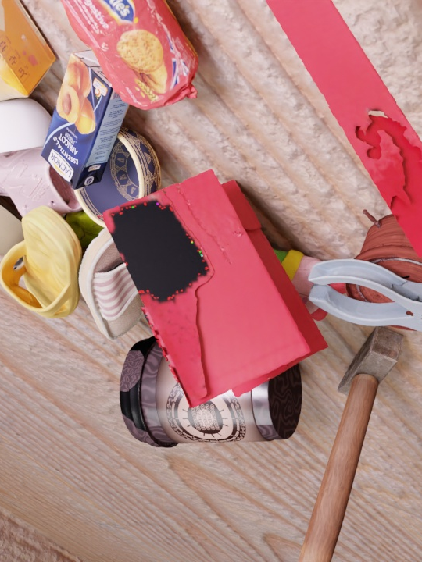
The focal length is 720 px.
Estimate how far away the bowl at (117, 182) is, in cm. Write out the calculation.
Opposite edges: (150, 144), (92, 220)
Physical size ≈ 10.6 cm
Size in the image = √((150 − 92)² + (220 − 144)²) = 96 px
Distance = focal length × physical size / size in the image = 720 × 10.6 / 96 = 79.5 cm
